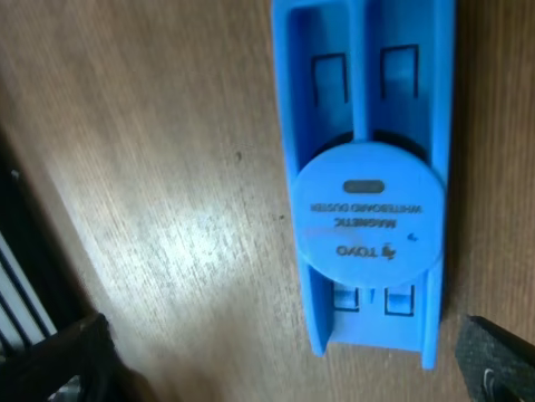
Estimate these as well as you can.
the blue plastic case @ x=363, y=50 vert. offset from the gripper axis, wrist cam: Up 6.7 cm
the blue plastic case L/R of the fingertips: Right
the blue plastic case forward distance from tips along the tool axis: 4.6 cm
